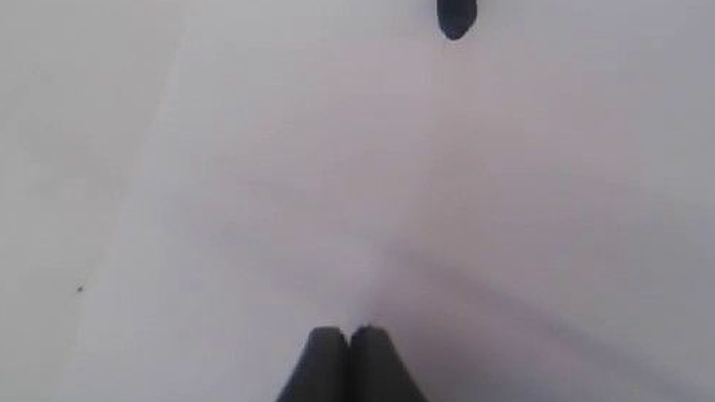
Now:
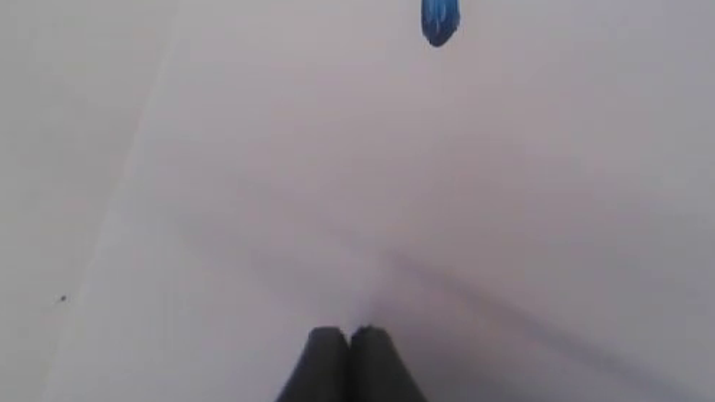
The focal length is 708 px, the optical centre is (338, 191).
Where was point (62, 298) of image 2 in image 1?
[77, 291]
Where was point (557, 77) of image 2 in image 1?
[573, 74]
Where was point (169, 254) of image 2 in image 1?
[181, 248]
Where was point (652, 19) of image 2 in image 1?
[670, 17]
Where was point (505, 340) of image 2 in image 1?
[518, 340]
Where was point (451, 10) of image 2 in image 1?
[467, 6]
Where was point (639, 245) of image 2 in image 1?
[655, 245]
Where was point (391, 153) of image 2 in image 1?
[405, 150]
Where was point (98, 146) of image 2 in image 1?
[111, 139]
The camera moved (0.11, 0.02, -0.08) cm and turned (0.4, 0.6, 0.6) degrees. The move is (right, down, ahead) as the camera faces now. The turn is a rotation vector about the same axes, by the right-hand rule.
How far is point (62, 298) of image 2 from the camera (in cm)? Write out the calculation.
In image 1: (77, 291)
Lens distortion: small
With the camera's turn undone = (77, 291) rotated by (-0.4, -0.6, -0.6) degrees = (69, 299)
Disparity in x = 69 - 62 = 7 px, too small to triangulate
Depth by eye: about 14.9 cm
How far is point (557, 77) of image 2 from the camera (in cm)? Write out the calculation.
In image 1: (573, 74)
Lens distortion: small
With the camera's turn undone = (573, 74) rotated by (-0.4, -0.6, -0.6) degrees = (563, 77)
Disparity in x = 563 - 557 = 6 px, too small to triangulate
Depth by eye: about 16.5 cm
